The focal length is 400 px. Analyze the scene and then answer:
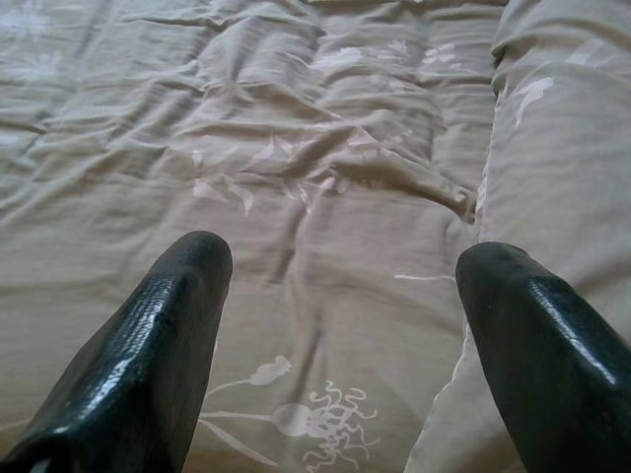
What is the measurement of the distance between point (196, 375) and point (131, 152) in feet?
1.299

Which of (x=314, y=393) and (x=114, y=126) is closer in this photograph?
(x=314, y=393)

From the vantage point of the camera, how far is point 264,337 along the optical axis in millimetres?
319

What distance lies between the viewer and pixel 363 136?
0.430m

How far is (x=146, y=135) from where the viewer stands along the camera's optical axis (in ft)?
1.408

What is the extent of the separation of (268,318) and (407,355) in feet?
0.381

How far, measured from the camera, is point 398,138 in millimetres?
441

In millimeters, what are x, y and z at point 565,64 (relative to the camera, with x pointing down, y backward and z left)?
(-157, -358, -232)

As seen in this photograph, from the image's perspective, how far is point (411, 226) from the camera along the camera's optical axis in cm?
37.8

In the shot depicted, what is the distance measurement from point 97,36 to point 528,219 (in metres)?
0.566

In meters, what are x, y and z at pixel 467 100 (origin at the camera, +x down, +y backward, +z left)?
(-0.168, -0.487, -0.191)

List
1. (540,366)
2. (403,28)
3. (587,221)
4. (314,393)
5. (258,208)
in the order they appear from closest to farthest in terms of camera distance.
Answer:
(540,366)
(587,221)
(314,393)
(258,208)
(403,28)

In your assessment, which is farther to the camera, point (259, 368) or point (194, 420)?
point (259, 368)

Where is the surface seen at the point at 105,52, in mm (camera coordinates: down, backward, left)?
(-235, -507, 269)

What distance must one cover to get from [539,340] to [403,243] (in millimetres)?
302

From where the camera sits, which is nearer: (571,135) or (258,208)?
(571,135)

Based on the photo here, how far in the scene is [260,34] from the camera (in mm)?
533

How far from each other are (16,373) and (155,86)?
33.6 cm

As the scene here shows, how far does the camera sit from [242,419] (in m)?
0.288

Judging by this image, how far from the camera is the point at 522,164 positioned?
12.40 inches

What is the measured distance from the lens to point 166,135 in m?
0.430

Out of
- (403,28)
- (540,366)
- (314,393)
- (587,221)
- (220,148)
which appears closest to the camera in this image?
(540,366)

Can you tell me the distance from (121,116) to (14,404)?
301mm
